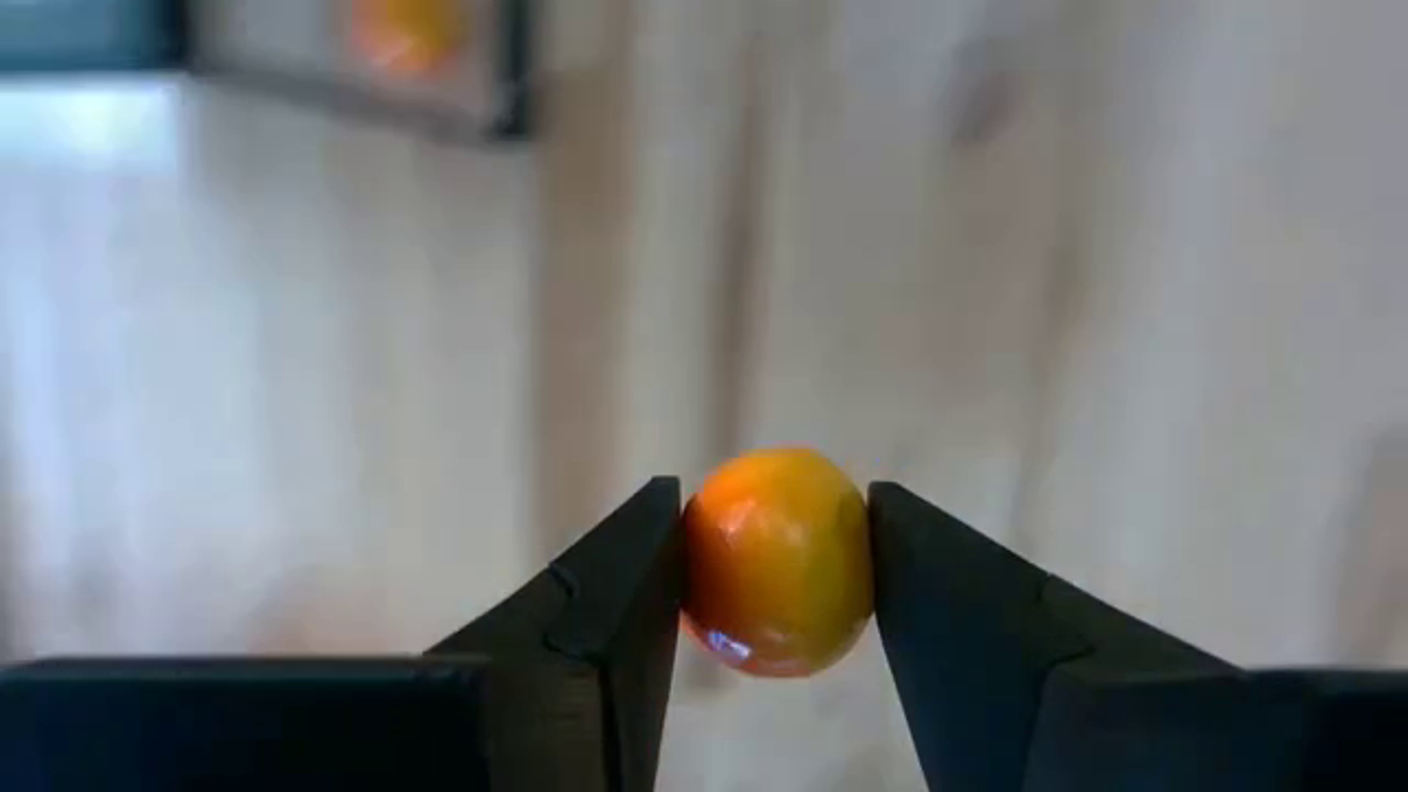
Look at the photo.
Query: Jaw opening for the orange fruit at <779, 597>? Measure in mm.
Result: About 25 millimeters.
